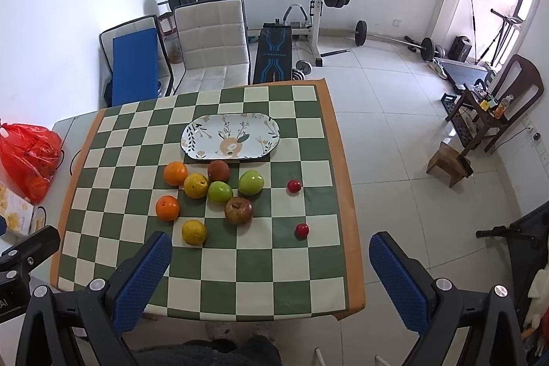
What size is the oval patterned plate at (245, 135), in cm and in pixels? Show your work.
True size ≈ 27.3 cm
Opposite edges: (181, 137), (279, 134)
Size in the image = √((279 − 181)² + (137 − 134)²) = 98 px
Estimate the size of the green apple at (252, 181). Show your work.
True size ≈ 5.9 cm
Opposite edges: (241, 192), (260, 174)
Size in the image = √((260 − 241)² + (192 − 174)²) = 26 px
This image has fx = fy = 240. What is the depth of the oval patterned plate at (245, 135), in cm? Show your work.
Distance from the camera = focal length × true size / size in the image = 240 × 27.3 / 98 = 66.9 cm
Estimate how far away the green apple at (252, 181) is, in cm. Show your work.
Distance from the camera = focal length × true size / size in the image = 240 × 5.9 / 26 = 54.5 cm
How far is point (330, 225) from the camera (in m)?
0.521
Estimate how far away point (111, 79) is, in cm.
118.3
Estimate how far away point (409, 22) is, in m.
2.004
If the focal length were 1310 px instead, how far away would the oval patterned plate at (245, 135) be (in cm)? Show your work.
Distance from the camera = focal length × true size / size in the image = 1310 × 27.3 / 98 = 364.9 cm
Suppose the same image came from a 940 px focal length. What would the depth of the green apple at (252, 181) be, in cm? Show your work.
Distance from the camera = focal length × true size / size in the image = 940 × 5.9 / 26 = 213.3 cm
